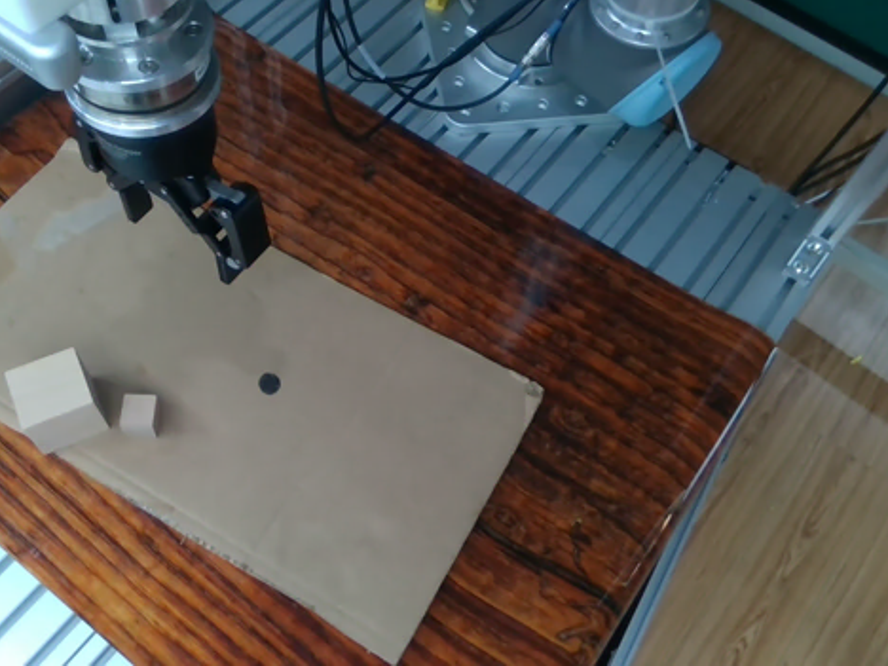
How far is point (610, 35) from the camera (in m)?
0.840
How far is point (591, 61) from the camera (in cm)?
88.8
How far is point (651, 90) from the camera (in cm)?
85.6
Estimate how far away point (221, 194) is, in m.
0.545
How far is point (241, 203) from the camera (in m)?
0.544
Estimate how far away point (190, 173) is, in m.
0.537
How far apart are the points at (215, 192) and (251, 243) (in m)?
0.048
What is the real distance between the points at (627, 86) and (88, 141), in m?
0.544
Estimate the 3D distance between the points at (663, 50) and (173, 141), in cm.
53.6
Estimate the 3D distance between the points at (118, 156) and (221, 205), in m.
0.066
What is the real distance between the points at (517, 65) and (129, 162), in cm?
60.6
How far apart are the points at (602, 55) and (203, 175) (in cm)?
49.8
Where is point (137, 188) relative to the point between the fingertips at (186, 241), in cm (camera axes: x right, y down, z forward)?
-3.4, -3.8, -1.0
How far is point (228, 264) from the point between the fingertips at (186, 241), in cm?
5.6
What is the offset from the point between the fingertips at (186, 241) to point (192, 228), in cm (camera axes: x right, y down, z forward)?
1.7, -0.2, -7.0
